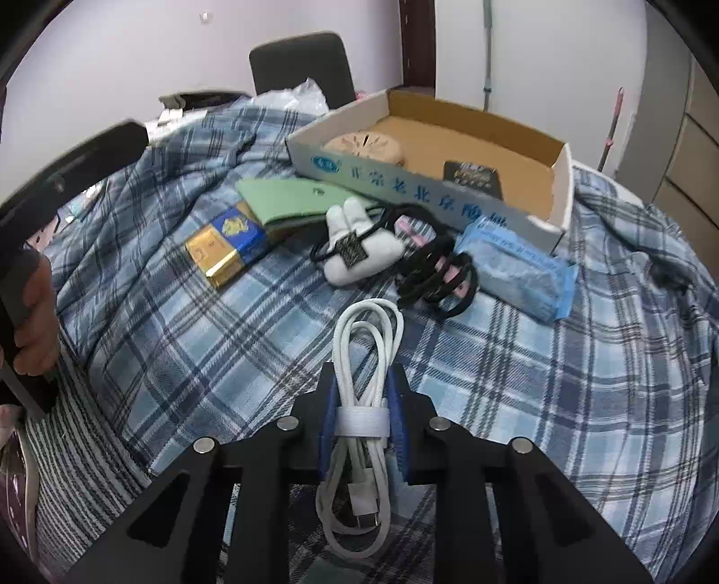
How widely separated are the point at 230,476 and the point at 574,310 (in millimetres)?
205

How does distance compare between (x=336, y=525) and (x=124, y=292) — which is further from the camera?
(x=124, y=292)

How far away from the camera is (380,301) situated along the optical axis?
0.492 ft

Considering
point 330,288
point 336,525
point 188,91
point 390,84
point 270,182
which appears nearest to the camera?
point 336,525

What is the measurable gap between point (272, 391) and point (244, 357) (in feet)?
0.092

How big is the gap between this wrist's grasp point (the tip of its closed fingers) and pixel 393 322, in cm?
3.7

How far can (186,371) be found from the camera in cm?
14.1

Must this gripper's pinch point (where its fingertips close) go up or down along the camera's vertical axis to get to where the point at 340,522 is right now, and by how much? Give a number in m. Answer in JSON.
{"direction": "down", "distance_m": 0.063}

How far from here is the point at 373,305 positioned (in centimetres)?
14.2

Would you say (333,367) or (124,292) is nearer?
(333,367)

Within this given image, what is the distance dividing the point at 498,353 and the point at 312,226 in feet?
0.515

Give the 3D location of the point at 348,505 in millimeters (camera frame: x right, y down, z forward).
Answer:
(-4, 92, 99)

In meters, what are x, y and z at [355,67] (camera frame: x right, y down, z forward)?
(-0.029, -2.445, 2.141)

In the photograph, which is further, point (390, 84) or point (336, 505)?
point (390, 84)

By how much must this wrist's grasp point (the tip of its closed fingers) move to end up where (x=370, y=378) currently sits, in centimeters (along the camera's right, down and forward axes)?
(0.5, 0.2, 0.1)

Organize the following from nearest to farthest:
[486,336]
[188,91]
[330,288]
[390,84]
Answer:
[486,336], [330,288], [188,91], [390,84]

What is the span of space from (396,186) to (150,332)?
0.210 metres

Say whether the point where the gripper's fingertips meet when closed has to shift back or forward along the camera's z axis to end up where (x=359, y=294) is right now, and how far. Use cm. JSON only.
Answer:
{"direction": "forward", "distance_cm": 3.2}

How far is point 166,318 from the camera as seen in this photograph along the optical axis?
0.536ft

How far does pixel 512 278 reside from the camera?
0.450ft

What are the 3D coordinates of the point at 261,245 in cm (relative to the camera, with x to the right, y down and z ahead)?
(-6.8, -3.9, 18.5)

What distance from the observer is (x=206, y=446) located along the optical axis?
0.062 meters

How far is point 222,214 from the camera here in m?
0.196

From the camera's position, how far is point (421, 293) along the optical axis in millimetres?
146

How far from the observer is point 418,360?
13.8cm

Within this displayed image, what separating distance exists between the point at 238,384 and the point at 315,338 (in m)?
0.050

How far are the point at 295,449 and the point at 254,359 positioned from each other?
85mm
